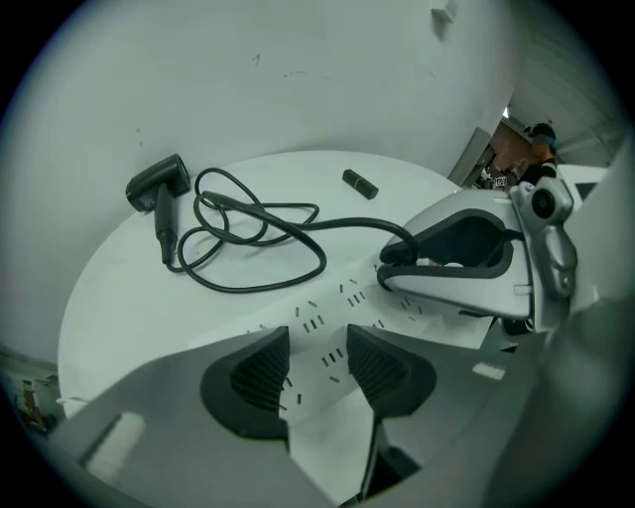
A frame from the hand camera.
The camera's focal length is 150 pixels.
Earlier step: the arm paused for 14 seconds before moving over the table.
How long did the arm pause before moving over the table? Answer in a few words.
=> 14 seconds
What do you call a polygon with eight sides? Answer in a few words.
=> An octagon
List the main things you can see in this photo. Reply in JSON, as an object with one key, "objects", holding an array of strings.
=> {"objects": ["white round table", "black hair dryer", "black cord", "small dark green block", "gripper jaws", "second robot gripper", "white wall"]}
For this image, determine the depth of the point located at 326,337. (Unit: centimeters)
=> 12.2 centimeters.
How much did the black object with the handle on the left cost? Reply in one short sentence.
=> I can't tell its price from the photo.
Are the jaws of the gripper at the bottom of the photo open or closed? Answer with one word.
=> Open
